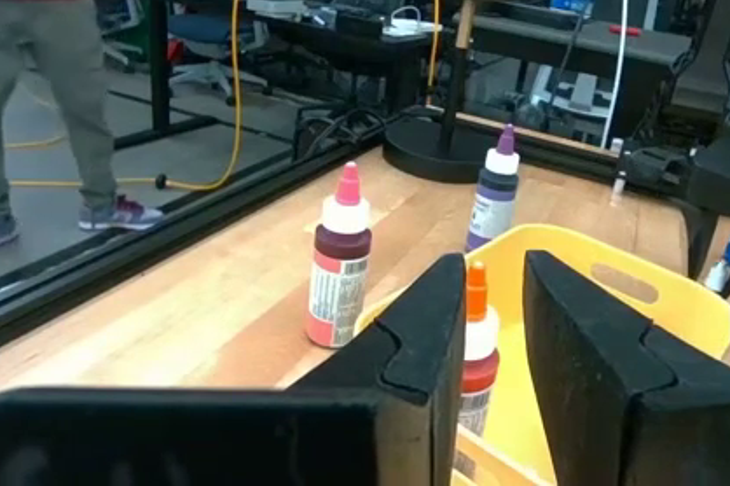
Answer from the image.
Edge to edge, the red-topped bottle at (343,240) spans 32 mm.
